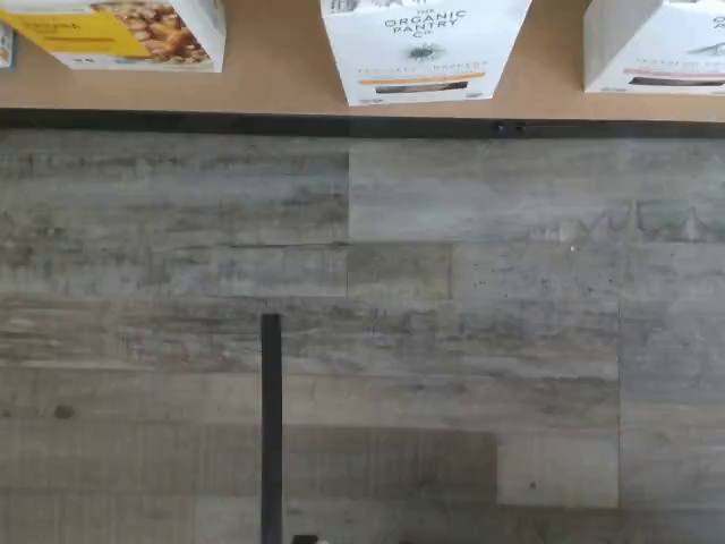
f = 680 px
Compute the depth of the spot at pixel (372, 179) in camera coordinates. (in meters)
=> About 0.642 m
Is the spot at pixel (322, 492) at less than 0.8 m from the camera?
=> Yes
